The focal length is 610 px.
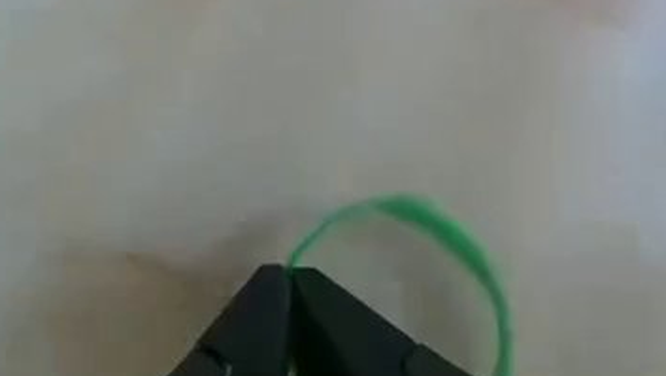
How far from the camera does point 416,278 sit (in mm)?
127

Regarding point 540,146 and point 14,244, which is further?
point 540,146

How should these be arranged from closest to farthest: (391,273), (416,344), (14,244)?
(416,344) < (14,244) < (391,273)

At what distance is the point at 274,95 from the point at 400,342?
0.06 meters

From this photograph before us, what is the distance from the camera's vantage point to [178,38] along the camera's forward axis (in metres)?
0.12

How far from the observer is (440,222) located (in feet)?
0.43

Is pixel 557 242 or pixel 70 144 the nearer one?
pixel 70 144

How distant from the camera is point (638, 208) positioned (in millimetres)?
148

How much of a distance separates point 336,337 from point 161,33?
0.237 ft

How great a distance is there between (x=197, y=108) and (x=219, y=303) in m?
0.04

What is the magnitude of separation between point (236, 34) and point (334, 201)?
39mm

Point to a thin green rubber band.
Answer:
(446, 244)

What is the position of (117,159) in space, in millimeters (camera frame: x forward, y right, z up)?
(112, -41, 5)

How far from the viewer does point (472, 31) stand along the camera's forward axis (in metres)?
0.14

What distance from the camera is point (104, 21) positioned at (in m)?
0.12

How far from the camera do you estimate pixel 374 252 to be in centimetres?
12.5

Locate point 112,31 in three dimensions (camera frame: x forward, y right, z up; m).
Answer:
(0.116, -0.043, 0.031)

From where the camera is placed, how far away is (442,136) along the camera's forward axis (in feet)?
0.44
